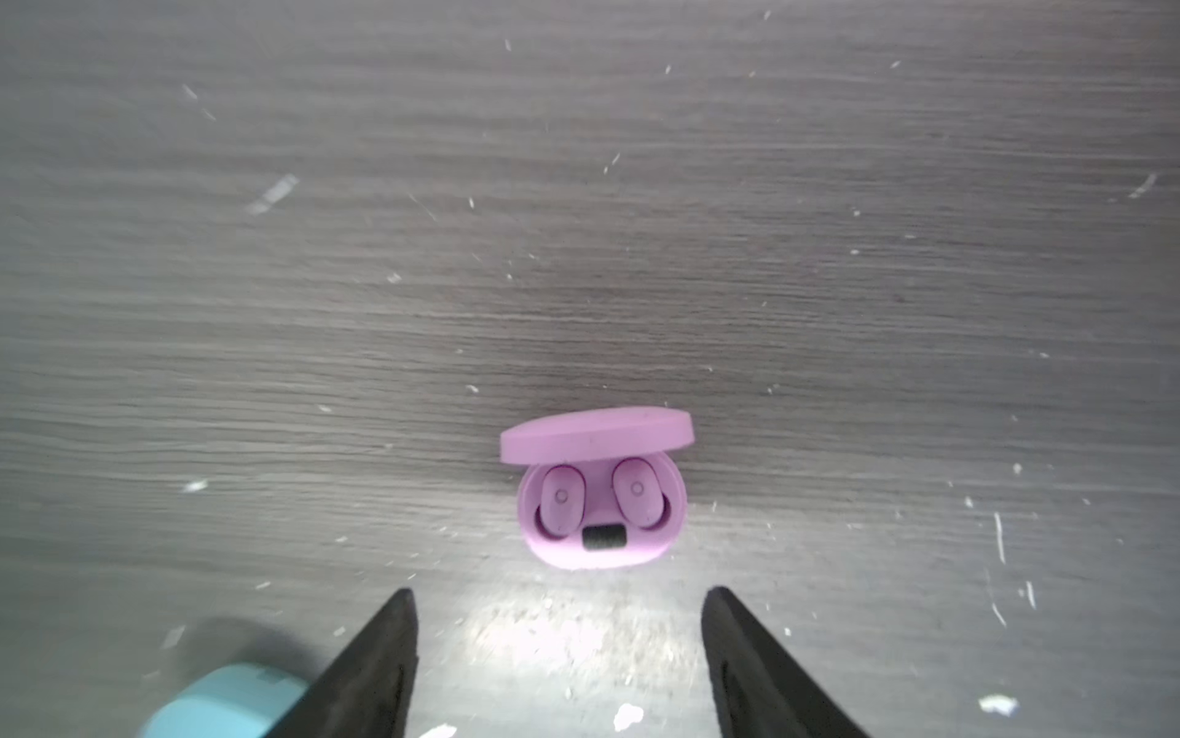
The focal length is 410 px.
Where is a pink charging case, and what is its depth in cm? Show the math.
Location: (600, 505)
Edge pixels: (517, 498), (683, 480)
Size in pixels = √((683 − 517)² + (498 − 480)²) = 167 px
Real size ≈ 5.6 cm
Depth = focal length × real size / size in pixels = 410 × 5.6 / 167 = 13.7 cm
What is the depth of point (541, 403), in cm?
16.3
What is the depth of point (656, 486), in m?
0.135
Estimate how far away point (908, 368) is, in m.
0.156
